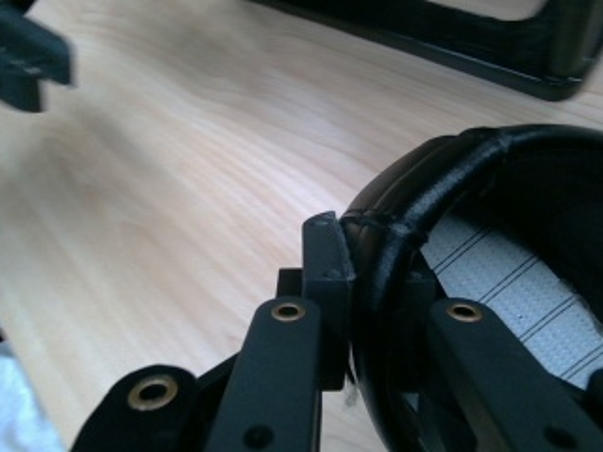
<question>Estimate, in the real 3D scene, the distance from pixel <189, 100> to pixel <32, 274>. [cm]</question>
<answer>18.3 cm</answer>
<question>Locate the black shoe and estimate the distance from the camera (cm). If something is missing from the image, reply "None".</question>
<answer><522, 234>, 15.5 cm</answer>
